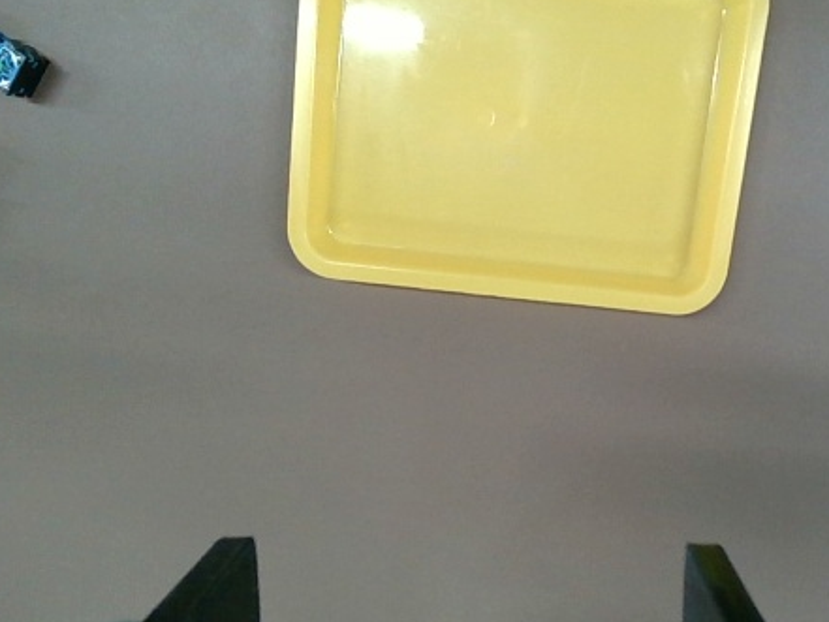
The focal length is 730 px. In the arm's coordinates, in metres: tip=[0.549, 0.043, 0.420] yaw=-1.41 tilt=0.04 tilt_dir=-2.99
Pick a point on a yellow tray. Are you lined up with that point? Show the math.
Yellow tray: at (527, 98)
Spot straight below the gripper: (506, 293)
Gap right in the picture ~ 0.019 m
Gap up in the picture ~ 0.147 m
Picture right, in the arm's axes = (cos(yaw), sin(yaw)) = (cos(-1.41), sin(-1.41)) = (0.160, -0.987)
Picture up, in the arm's axes = (-sin(yaw), cos(yaw)) = (0.987, 0.160)
Move = gap right * picture right + gap up * picture up = 0.019 * (0.160, -0.987) + 0.147 * (0.987, 0.160) = (0.148, 0.005) m
Target = tip + move = (0.549, 0.043) + (0.148, 0.005) = (0.697, 0.048) m
Length of the move = sqrt(0.148**2 + 0.005**2) = 0.148 m
Lined up (within 0.02 m)? 0.148 >= 0.02, so no
